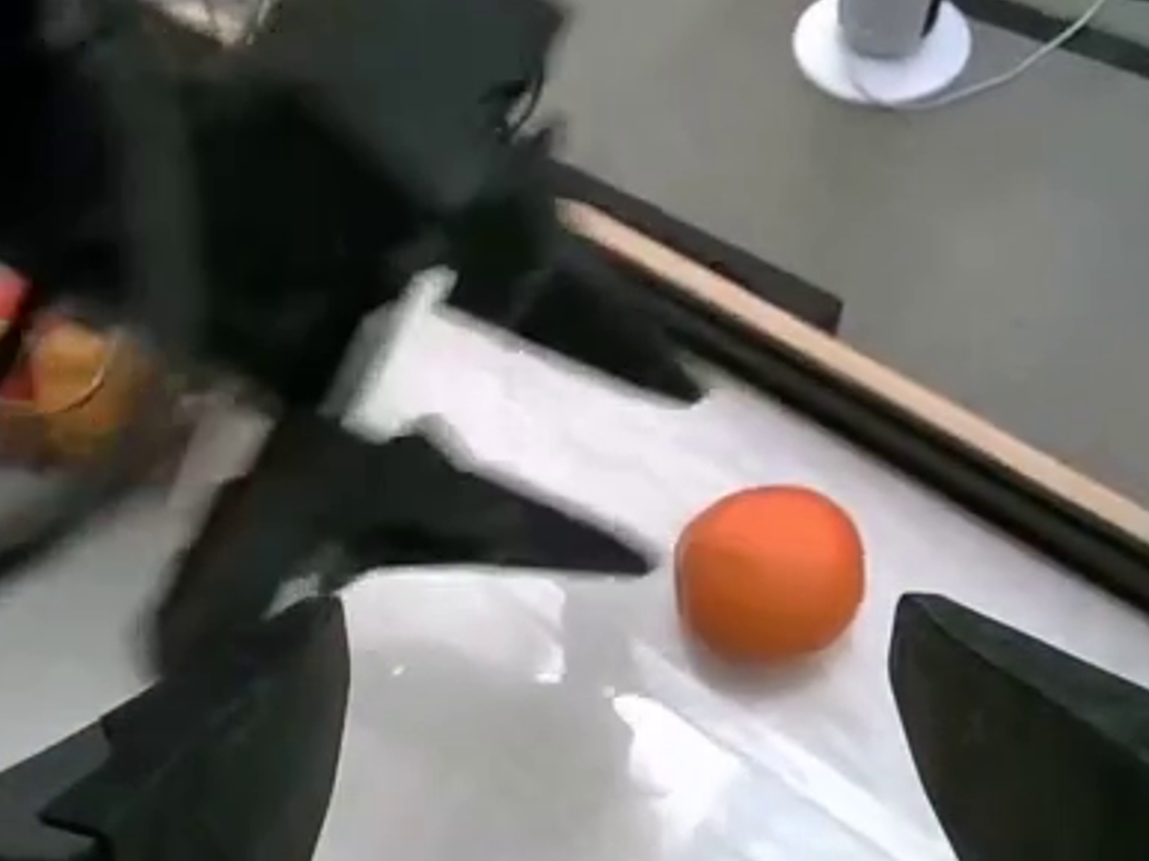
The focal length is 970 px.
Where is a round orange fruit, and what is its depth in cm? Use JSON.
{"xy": [770, 568], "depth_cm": 38.5}
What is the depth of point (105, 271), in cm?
20.7
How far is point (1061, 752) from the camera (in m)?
0.077
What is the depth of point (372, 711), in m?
0.441
